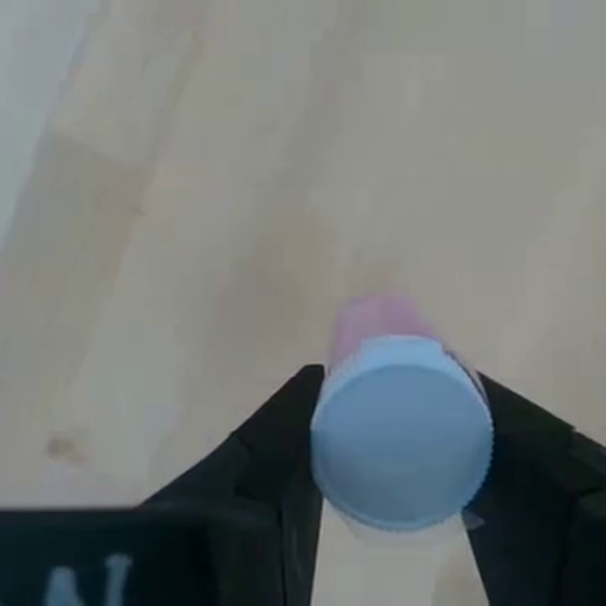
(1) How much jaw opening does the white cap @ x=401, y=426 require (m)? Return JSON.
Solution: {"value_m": 0.026}
